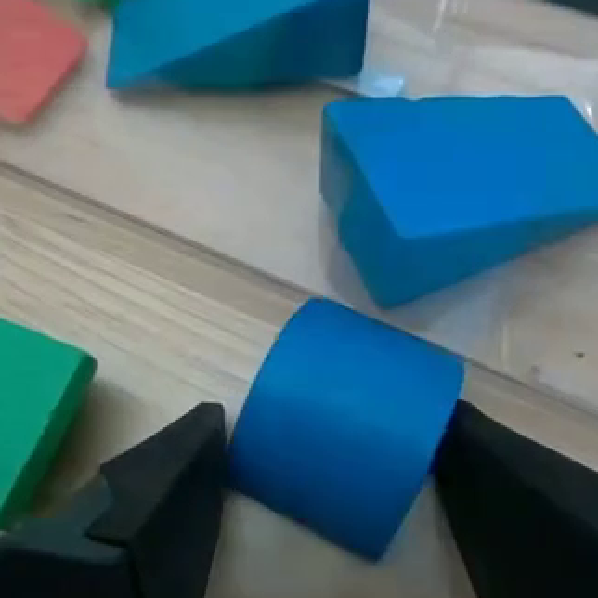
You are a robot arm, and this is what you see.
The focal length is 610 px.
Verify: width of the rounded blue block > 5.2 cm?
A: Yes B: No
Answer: B
